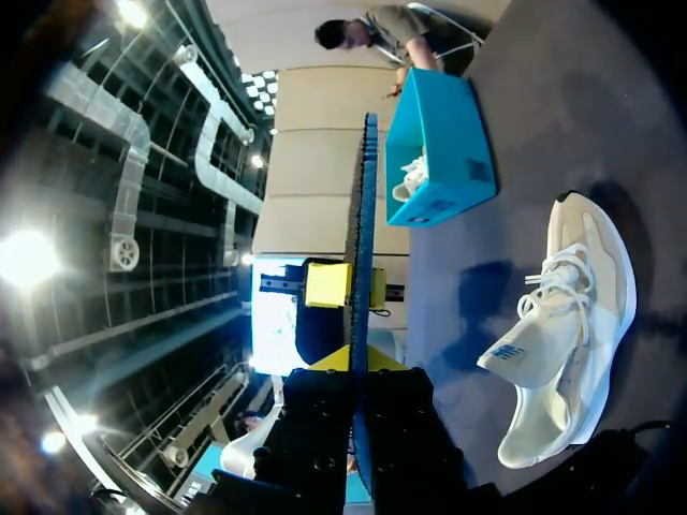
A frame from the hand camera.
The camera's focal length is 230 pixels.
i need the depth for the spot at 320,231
Looks like 2035 mm.
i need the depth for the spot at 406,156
Looks like 705 mm.
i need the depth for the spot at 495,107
Looks like 291 mm.
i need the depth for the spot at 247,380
Looks like 6187 mm.
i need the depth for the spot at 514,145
Looks like 269 mm.
